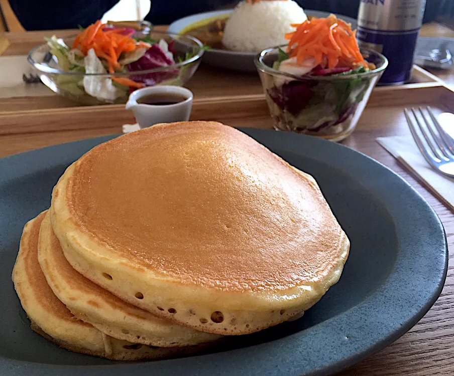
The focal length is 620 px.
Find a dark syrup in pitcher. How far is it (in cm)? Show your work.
Location: (161, 99)
Edge pixels: (137, 100), (187, 98)
Span in the image = √((187 - 137)² + (100 - 98)²) = 50 px
Physical span ≈ 3.7 cm
Distance = focal length · physical span / span in the image = 620 · 3.7 / 50 = 45.9 cm
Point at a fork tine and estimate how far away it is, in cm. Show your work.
Location: (419, 141)
Edge pixels: (404, 110), (435, 167)
Span in the image = √((435 - 404)² + (167 - 110)²) = 65 px
Physical span ≈ 4.7 cm
Distance = focal length · physical span / span in the image = 620 · 4.7 / 65 = 44.8 cm
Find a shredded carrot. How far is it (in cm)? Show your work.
Location: (325, 43)
Edge pixels: (285, 34), (366, 61)
Span in the image = √((366 - 285)² + (61 - 34)²) = 85 px
Physical span ≈ 6.2 cm
Distance = focal length · physical span / span in the image = 620 · 6.2 / 85 = 45.2 cm
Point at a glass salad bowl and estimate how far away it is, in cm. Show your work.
Location: (105, 80)
Edge pixels: (40, 77), (200, 59)
Span in the image = √((200 - 40)² + (77 - 59)²) = 161 px
Physical span ≈ 13.8 cm
Distance = focal length · physical span / span in the image = 620 · 13.8 / 161 = 53.1 cm
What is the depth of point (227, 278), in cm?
29.7
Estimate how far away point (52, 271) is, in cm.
31.4
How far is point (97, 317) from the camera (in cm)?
29.8
